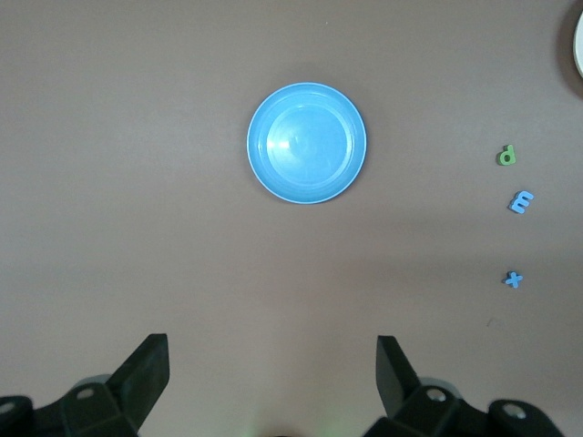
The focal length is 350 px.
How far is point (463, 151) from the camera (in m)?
0.599
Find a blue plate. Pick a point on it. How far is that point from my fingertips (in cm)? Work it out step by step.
Where the fingertips would meet: pixel (272, 355), depth ~ 16.4 cm
Blue plate: pixel (306, 137), depth ~ 59.8 cm
Ahead = object depth - fingertip depth = 59.8 - 16.4 = 43.4 cm
Right of the fingertips ~ 3.1 cm
Down from the fingertips ~ -20.7 cm
Straight-line distance = sqrt(ahead**2 + right**2 + down**2) = sqrt(43.4**2 + 3.1**2 + (-20.7)**2) = 48.2 cm
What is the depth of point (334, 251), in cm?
63.3
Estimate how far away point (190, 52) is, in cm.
59.5
